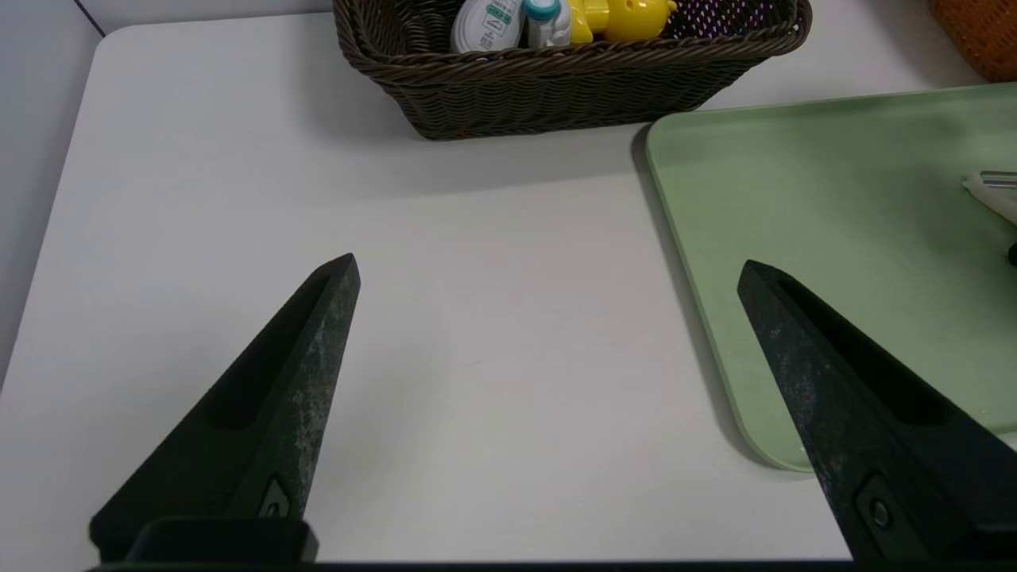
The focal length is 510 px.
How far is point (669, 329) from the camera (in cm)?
33.3
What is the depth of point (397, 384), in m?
0.310
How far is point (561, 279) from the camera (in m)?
0.346
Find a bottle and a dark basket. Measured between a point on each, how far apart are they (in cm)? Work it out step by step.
Bottle: pixel (499, 34), depth ~ 36.4 cm
Dark basket: pixel (598, 84), depth ~ 34.0 cm
Gap in the image plane ~ 8.1 cm
Depth gap = 36.4 - 34.0 = 2.4 cm
Total distance = sqrt(gap in the image plane**2 + depth gap**2) = sqrt(8.1**2 + 2.4**2) = 8.4 cm
